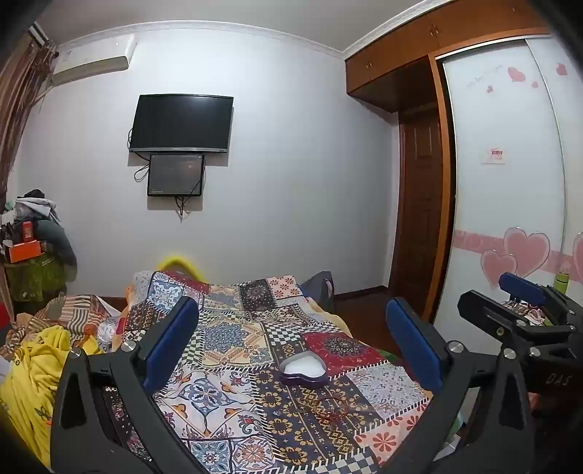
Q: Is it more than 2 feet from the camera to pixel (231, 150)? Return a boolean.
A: true
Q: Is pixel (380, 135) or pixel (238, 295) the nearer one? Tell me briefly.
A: Out of pixel (380, 135) and pixel (238, 295), closest to the camera is pixel (238, 295).
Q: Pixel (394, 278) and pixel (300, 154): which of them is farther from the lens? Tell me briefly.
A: Of pixel (394, 278) and pixel (300, 154), the more distant from the viewpoint is pixel (394, 278).
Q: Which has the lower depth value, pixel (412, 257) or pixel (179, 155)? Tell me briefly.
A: Weighing pixel (412, 257) against pixel (179, 155) for camera distance, the nearer is pixel (179, 155).
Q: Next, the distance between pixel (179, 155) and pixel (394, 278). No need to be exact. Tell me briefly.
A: The estimated distance from pixel (394, 278) to pixel (179, 155) is 8 feet.
